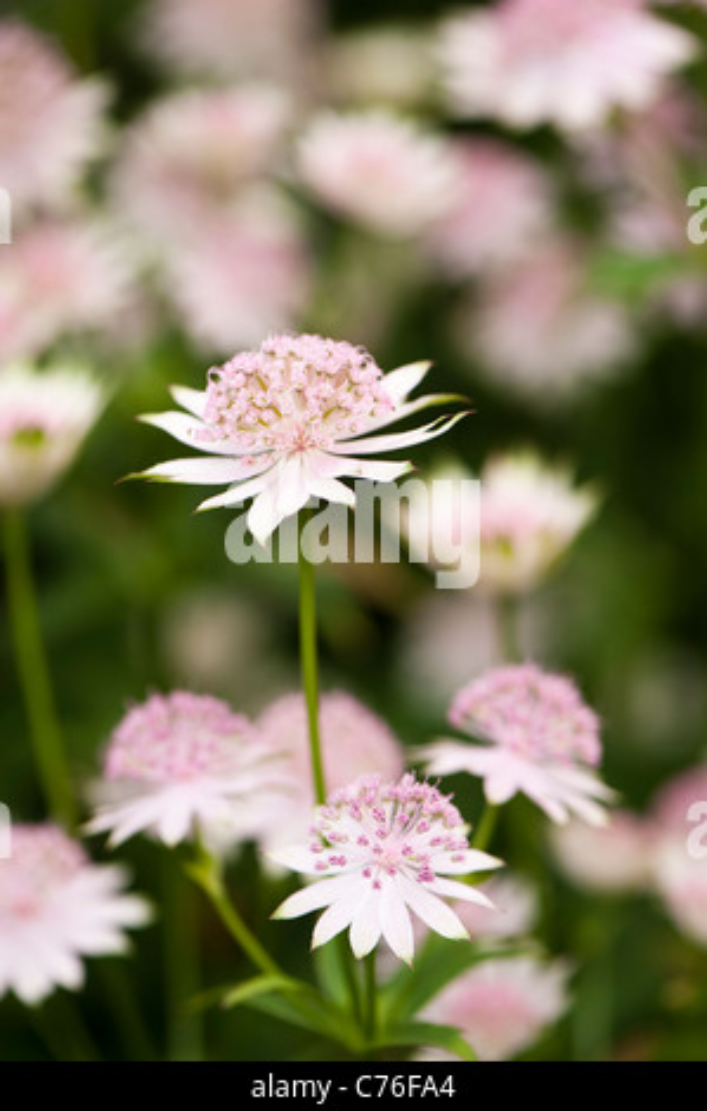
Seen from the camera, the green leaf at (431, 1038) lies at a depth of 24 centimeters.
In the real world, the longest dimension of the astrantia flower at (294, 426) is about 3 centimeters.
